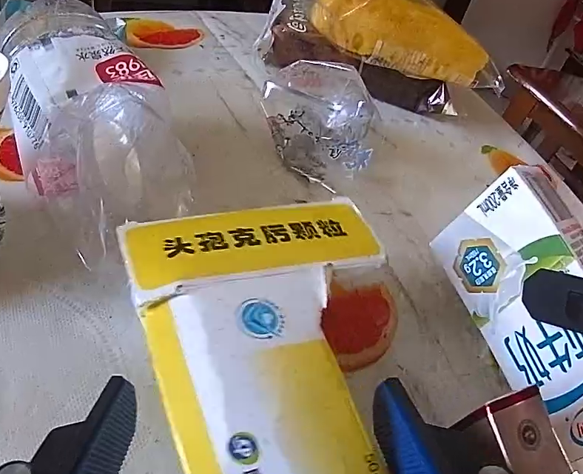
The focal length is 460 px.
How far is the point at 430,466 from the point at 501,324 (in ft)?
0.335

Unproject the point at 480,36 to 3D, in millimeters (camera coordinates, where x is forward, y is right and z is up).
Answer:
(1585, 761, 805)

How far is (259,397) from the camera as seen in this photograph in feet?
0.293

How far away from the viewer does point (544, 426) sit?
0.099m

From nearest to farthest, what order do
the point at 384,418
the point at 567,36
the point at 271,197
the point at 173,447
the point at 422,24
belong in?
the point at 384,418
the point at 173,447
the point at 271,197
the point at 422,24
the point at 567,36

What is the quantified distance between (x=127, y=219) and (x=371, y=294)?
0.331 feet

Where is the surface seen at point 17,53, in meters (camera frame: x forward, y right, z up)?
(0.156, -0.113, 0.081)

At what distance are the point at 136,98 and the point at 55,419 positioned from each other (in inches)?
4.43

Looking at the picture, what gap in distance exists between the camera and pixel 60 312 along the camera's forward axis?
140 millimetres

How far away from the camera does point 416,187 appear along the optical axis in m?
0.250

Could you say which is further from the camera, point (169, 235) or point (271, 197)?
point (271, 197)

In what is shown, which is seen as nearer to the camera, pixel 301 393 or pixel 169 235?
pixel 301 393

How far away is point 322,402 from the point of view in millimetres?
92

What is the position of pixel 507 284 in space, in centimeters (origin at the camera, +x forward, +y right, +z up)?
(15.7, 8.1, -1.6)

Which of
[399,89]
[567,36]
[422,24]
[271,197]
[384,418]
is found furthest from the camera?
[567,36]

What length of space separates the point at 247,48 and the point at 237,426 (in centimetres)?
29.2

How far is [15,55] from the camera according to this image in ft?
0.513

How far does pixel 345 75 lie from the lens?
221mm

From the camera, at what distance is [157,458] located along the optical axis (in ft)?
0.386

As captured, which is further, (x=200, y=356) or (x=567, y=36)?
(x=567, y=36)

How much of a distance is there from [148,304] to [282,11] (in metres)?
0.278

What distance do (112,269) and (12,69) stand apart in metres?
0.097

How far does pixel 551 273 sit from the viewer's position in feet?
0.454
